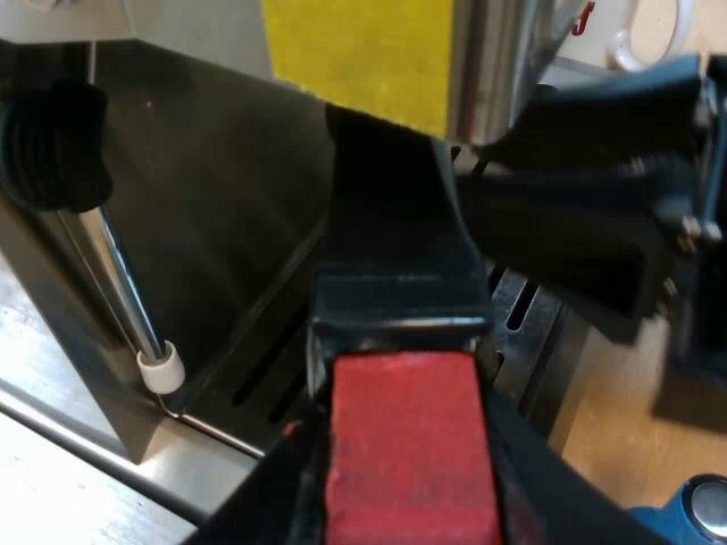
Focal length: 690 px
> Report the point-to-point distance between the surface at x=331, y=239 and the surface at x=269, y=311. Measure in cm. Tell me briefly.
roughly 18.2cm
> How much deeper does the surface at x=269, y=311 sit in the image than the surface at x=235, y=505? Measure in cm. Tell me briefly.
The gap is 20.1cm.
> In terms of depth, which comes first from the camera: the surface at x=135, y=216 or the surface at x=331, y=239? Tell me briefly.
That would be the surface at x=331, y=239.
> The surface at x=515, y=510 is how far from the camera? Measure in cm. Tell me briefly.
8.1cm.
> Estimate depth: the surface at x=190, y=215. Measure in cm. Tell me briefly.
The depth is 22.1cm.
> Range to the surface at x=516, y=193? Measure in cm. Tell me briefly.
Estimated at 18.4cm.
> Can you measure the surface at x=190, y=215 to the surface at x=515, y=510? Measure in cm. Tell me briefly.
Looks like 16.6cm.
